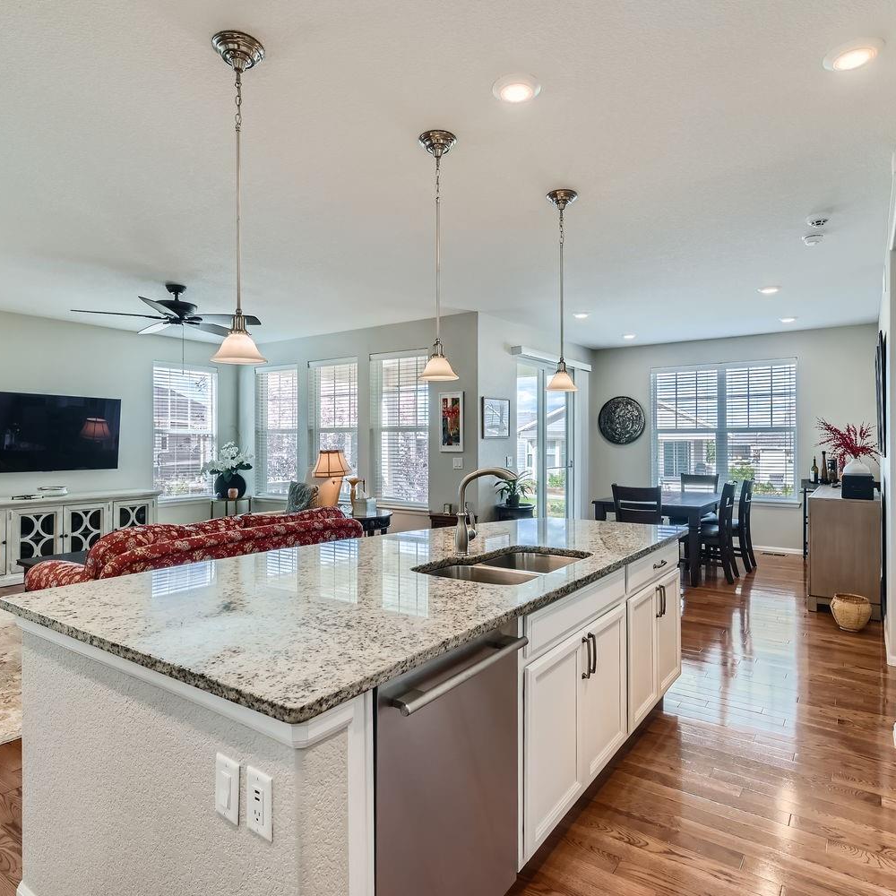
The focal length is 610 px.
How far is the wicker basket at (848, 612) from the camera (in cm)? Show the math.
Endpoints: (830, 611), (872, 611)
True size: about 28.7 cm
Size in the image = 872 - 830 = 42 px
Depth = focal length * true size / size in the image = 610 * 28.7 / 42 = 416.8 cm
